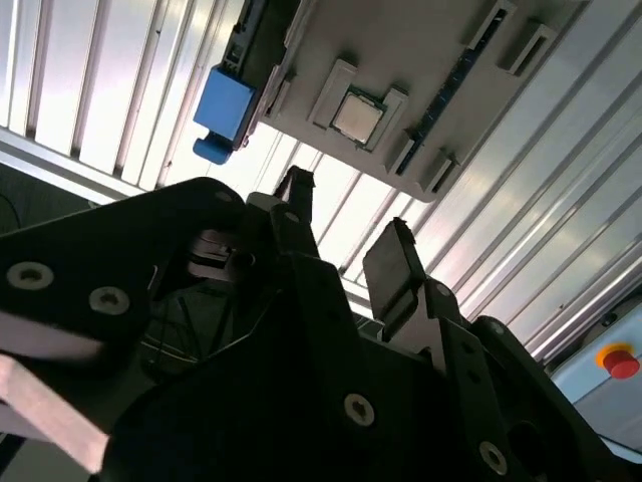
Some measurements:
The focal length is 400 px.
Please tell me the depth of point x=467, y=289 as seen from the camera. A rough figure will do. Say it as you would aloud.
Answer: Forty-three centimetres
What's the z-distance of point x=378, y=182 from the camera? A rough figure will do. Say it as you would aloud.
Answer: Thirty-seven centimetres
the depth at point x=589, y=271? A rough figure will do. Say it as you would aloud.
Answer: Forty-one centimetres
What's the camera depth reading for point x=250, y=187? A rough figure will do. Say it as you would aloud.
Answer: Thirty-eight centimetres
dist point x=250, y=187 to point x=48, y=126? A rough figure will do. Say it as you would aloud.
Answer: Nineteen centimetres
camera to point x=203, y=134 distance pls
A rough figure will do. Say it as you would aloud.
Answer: Thirty-five centimetres
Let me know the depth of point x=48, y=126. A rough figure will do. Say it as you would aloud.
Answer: Thirty-five centimetres
